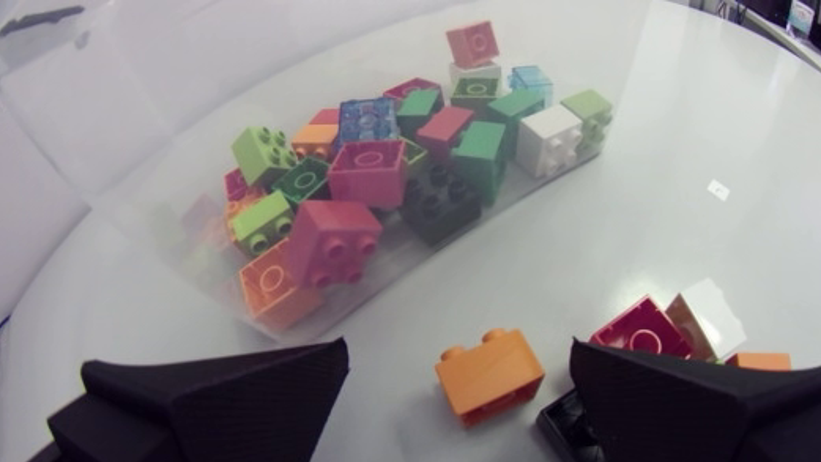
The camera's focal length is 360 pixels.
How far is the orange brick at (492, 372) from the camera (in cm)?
11.8
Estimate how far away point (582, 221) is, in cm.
18.3
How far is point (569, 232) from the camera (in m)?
0.18
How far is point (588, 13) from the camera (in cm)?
11.5
